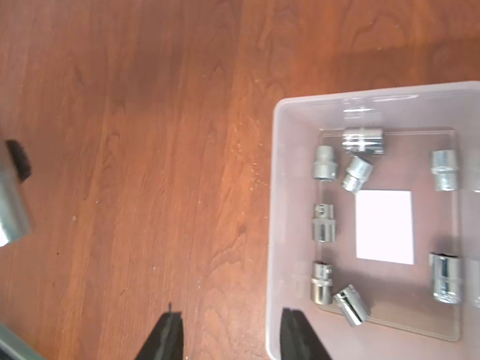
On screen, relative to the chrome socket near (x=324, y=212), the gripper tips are lower.
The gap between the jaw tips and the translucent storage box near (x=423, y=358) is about 18 centimeters.
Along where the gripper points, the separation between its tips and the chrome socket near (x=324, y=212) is 13 centimeters.
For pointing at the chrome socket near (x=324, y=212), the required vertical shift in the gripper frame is down.
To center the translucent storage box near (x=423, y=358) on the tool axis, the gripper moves 12 centimeters to the right and 12 centimeters down.
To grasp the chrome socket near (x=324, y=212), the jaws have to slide right.
